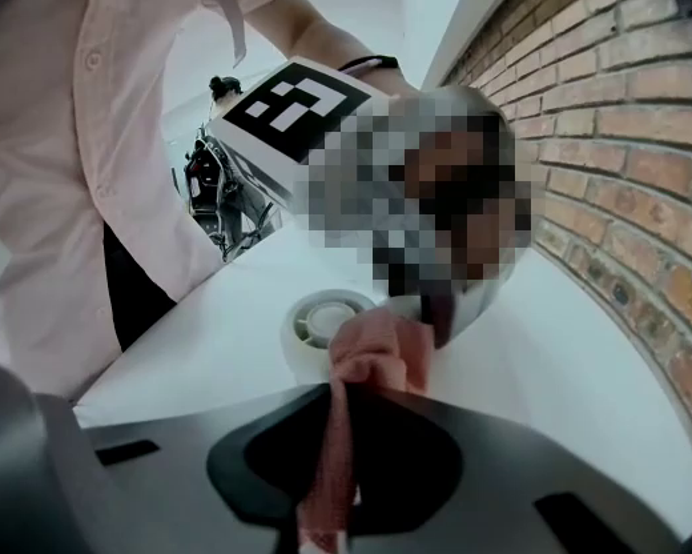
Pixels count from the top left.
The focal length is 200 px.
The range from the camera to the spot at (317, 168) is 0.10m.
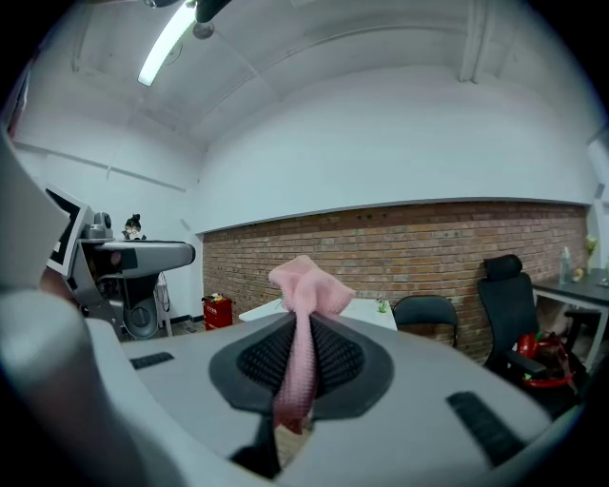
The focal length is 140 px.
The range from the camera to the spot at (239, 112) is 1.63m.
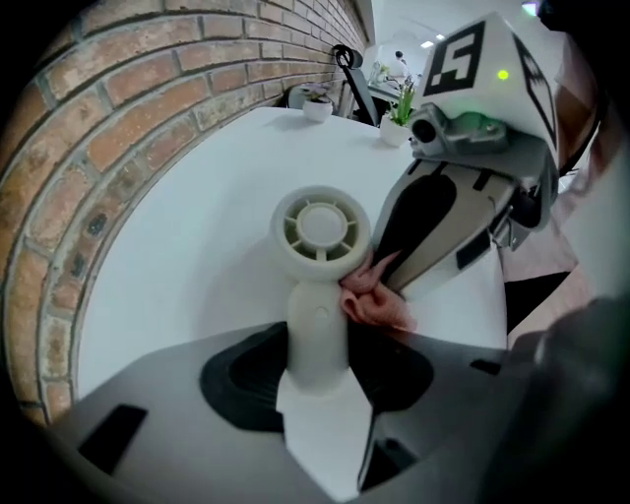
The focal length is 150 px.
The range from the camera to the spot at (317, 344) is 0.08m.
